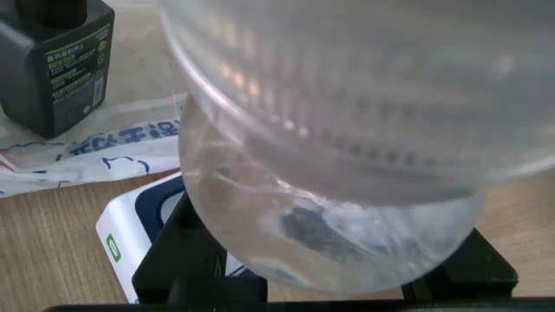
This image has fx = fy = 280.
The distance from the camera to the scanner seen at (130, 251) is 17.0 centimeters.
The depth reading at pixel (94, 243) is 20.3 centimeters.
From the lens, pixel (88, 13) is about 17.6 centimeters away.
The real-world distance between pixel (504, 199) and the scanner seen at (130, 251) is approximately 47.5 centimeters.
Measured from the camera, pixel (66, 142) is 22.6 centimeters away.
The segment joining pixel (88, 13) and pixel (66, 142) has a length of 10.7 centimeters.
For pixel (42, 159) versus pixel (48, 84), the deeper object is pixel (42, 159).
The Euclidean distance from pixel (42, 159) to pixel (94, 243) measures 7.5 centimeters.
